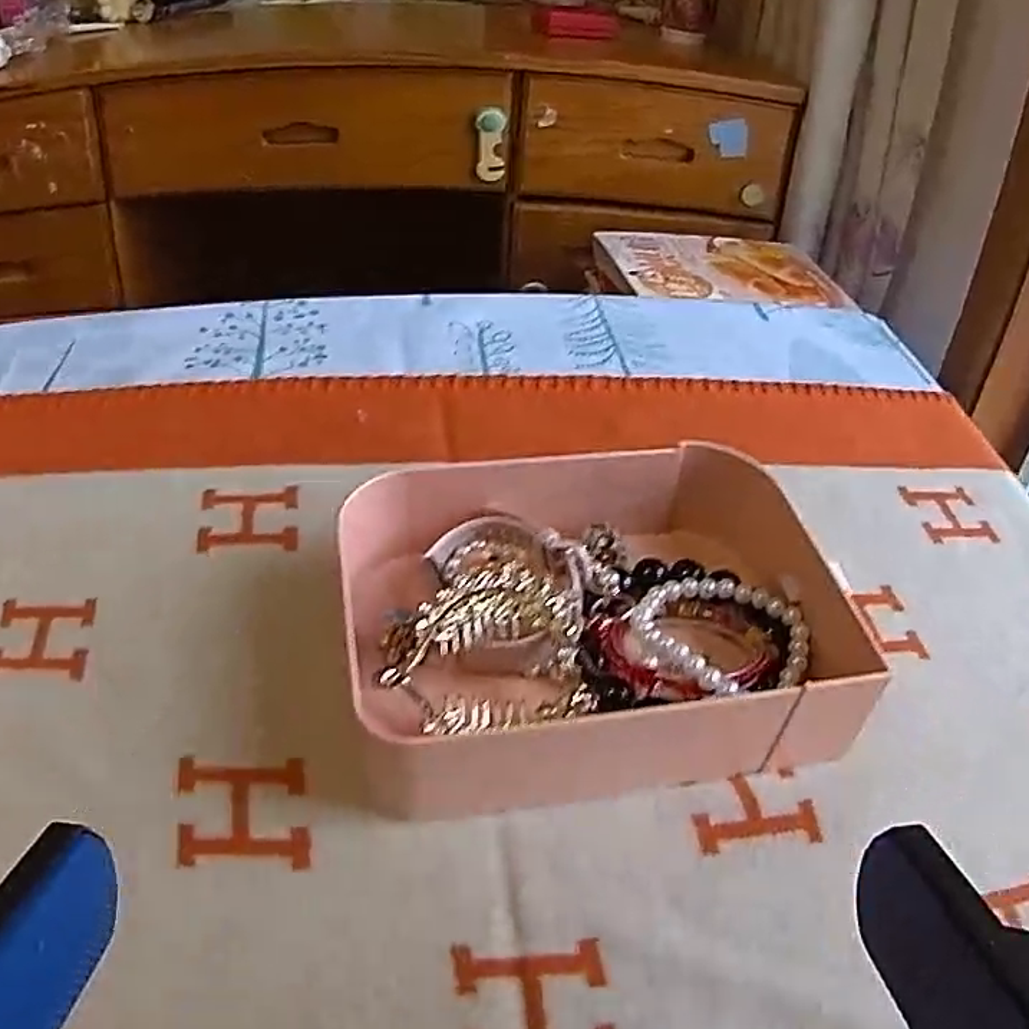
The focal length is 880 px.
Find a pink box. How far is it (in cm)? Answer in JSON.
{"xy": [693, 500], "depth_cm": 37.6}
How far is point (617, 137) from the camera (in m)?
0.931
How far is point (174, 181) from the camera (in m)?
0.954
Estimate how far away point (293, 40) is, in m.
0.919
